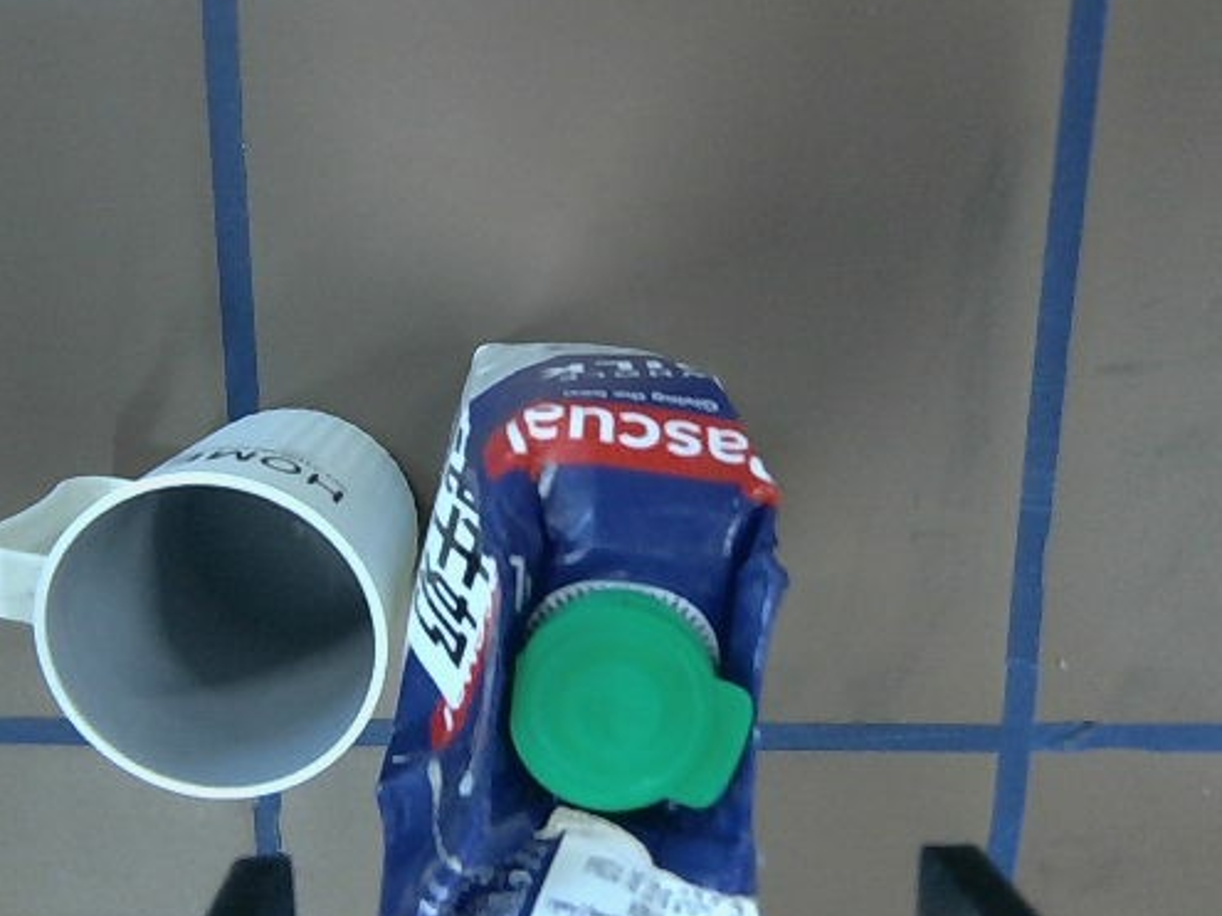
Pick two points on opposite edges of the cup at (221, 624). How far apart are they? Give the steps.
Actual span ≈ 8.4 cm
Edges: (163, 465), (283, 792)
Span in pixels = √((283 - 163)² + (792 - 465)²) = 348 px
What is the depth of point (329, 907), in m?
0.393
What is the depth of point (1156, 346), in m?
0.335
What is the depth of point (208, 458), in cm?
27.6
